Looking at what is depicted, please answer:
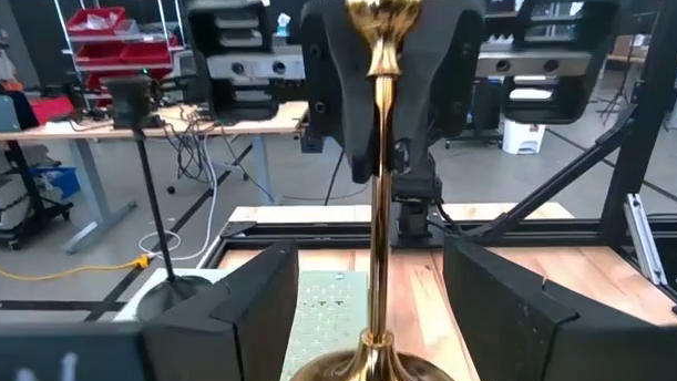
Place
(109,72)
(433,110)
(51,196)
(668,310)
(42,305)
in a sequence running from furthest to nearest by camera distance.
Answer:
(109,72), (51,196), (42,305), (668,310), (433,110)

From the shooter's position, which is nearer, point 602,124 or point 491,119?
point 491,119

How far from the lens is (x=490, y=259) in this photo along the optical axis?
0.09 m

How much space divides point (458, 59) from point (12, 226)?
300.8 cm

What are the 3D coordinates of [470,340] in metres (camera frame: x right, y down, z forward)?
(0.033, 0.037, 0.088)

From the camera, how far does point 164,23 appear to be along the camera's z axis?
4203 millimetres

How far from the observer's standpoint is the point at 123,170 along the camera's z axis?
3.53m

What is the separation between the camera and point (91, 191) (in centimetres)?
248.0

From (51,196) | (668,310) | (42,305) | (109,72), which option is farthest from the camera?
(109,72)

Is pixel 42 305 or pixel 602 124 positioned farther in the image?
pixel 602 124

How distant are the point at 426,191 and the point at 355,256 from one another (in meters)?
0.17

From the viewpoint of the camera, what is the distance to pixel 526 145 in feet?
12.03

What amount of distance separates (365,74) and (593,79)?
0.355 feet

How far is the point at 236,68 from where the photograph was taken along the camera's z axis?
0.17 m

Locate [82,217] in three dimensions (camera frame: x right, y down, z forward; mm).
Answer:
(-1923, 205, 2685)

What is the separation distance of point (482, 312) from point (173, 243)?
2.53 m

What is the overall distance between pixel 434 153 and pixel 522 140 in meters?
0.88

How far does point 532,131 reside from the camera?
11.809 ft

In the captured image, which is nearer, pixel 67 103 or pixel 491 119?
pixel 67 103

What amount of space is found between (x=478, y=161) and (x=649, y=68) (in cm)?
314.5

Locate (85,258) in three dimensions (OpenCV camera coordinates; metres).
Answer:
(-1.558, 0.421, 2.202)

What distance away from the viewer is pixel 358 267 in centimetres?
63.3

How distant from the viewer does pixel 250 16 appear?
0.16m
